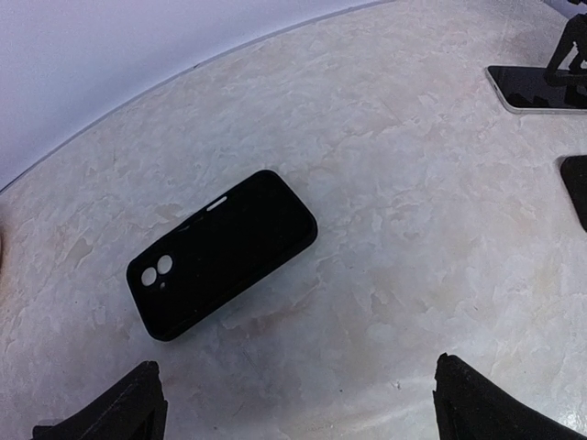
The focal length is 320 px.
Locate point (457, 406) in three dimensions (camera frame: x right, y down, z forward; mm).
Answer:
(49, 56, 78)

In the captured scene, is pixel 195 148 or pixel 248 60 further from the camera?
pixel 248 60

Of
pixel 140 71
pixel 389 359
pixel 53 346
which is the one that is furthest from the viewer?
pixel 140 71

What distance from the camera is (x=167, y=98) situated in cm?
35.4

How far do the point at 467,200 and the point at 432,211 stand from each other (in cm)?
3.2

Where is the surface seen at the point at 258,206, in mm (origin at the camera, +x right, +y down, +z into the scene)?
(-28, -11, 250)

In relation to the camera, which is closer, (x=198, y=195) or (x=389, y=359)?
(x=389, y=359)

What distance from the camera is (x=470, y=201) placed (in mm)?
227

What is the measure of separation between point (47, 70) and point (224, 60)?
0.240 meters

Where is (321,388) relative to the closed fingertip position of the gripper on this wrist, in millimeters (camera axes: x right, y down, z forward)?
(16, 57, 94)

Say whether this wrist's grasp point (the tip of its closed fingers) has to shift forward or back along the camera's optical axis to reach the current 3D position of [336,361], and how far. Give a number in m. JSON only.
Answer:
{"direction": "forward", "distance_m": 0.101}

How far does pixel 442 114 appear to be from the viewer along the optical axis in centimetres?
27.0

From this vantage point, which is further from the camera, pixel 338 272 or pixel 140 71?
pixel 140 71

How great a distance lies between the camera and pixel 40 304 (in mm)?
255

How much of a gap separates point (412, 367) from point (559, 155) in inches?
9.25

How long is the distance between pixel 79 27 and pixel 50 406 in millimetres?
414

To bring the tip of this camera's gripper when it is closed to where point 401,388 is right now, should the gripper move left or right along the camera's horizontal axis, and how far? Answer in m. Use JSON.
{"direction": "right", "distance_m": 0.066}

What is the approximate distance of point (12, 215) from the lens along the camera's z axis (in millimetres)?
330

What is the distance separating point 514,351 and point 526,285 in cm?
4.9

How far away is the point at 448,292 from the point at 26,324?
0.398 meters

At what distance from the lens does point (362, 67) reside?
0.316m

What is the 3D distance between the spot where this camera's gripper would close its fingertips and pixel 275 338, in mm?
119

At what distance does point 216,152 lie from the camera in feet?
0.965

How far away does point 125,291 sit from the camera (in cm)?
24.5

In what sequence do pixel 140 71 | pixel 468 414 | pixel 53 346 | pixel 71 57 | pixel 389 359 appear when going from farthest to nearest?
pixel 140 71, pixel 71 57, pixel 53 346, pixel 389 359, pixel 468 414

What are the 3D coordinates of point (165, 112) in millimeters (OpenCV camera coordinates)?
(-149, -125, 342)

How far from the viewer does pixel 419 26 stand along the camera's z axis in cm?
34.1
